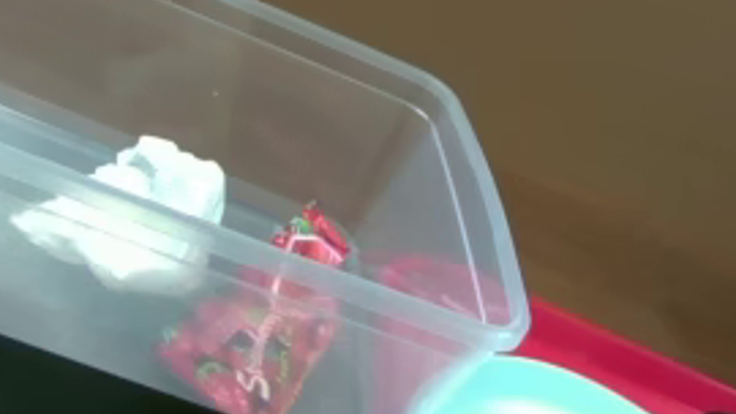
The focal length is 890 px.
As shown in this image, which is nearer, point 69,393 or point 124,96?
point 69,393

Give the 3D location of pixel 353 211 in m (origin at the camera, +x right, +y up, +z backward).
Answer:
(-0.009, -0.002, -0.445)

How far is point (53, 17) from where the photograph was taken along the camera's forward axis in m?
0.39

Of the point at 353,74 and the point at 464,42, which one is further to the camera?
the point at 464,42

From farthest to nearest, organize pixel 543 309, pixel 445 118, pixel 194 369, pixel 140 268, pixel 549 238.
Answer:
pixel 549 238 → pixel 543 309 → pixel 445 118 → pixel 194 369 → pixel 140 268

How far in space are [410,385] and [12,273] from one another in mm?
125

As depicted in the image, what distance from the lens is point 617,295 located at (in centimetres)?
57.6

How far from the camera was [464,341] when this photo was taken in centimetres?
26.6

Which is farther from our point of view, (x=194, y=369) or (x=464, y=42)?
(x=464, y=42)

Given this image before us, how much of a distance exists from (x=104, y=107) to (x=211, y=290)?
7.69 inches

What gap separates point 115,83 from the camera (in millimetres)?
409

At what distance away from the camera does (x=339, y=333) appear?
0.872 ft

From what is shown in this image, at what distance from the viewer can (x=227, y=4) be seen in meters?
0.39

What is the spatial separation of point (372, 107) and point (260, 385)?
0.17m

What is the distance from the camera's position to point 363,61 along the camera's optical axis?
404mm

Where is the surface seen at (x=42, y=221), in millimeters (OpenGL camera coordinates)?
(-92, -4, -240)

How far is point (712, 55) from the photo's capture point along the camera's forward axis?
63.0 cm

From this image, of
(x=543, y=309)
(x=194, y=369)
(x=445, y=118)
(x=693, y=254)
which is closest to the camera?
(x=194, y=369)

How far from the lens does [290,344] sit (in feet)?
0.88

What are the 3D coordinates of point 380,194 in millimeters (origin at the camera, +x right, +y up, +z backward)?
(5, 6, -429)

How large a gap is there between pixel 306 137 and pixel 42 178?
0.21 meters

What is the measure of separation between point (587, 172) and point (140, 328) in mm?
474

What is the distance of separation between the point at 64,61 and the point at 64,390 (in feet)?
0.63
